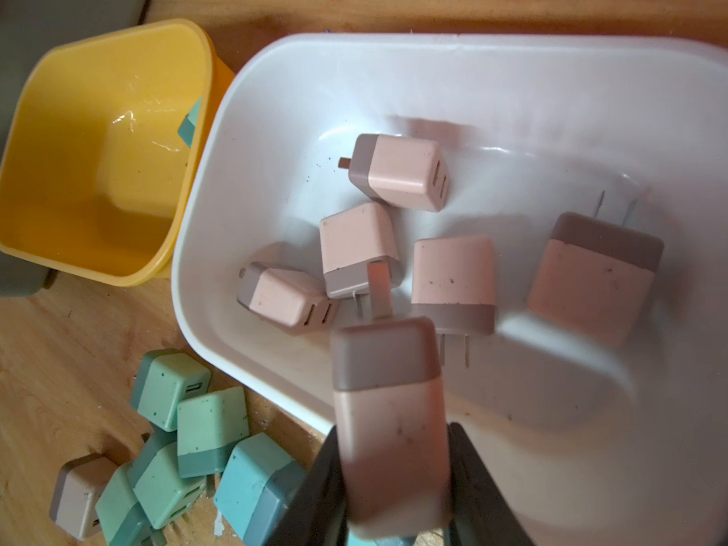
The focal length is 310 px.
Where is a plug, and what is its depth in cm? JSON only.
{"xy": [283, 294], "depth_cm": 16.8}
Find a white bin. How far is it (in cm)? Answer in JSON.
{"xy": [617, 440], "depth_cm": 14.2}
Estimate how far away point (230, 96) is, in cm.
17.1
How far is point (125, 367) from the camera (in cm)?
27.6
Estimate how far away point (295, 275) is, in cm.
18.6
